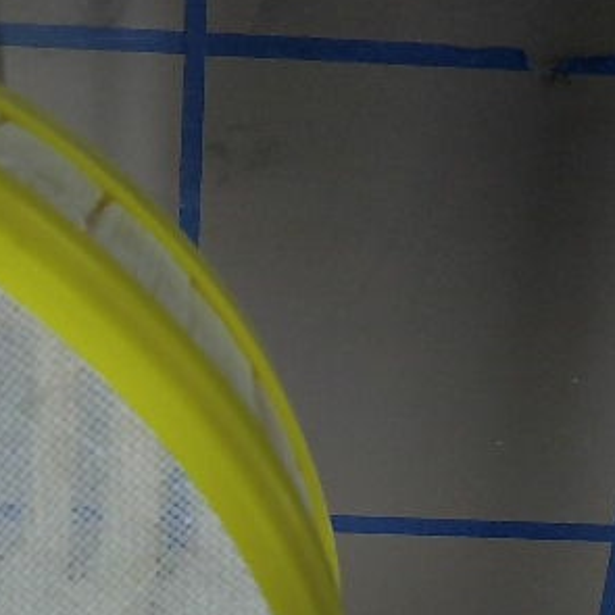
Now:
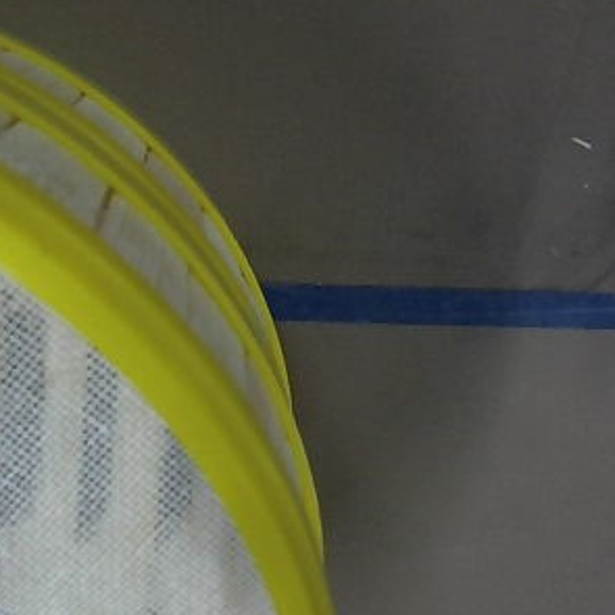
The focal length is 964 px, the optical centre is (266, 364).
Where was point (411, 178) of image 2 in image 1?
out of view
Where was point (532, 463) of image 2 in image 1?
[94, 139]
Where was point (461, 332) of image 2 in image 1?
[38, 51]
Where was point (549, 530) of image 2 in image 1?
hidden
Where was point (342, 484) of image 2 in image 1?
out of view
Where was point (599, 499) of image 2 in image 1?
[139, 164]
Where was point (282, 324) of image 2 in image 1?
out of view
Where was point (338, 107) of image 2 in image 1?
out of view
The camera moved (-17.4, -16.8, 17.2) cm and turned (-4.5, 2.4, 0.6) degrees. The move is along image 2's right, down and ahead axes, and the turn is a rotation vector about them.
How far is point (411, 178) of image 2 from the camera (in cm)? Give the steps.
Match in image 1: out of view, so can't triangulate
Depth by eye ≈ 23.4 cm
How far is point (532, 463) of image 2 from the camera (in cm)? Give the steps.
Match in image 1: (94, 139)
Lens distortion: small
With the camera's turn undone = (94, 139) rotated by (4.5, -2.4, -0.6) degrees = (45, 57)
Disparity in x = 45 - 532 = -487 px
Pixels from centre = 45 - 266 = -221 px
Depth = (focal length * move right - pixels from centre * move ahead) / disparity = (964 * (-17.4) - (-221) * 17.2) / (-487) = (-16773.6 - (-3801.2)) / (-487) = -12972.4 / (-487) = 26.6 cm
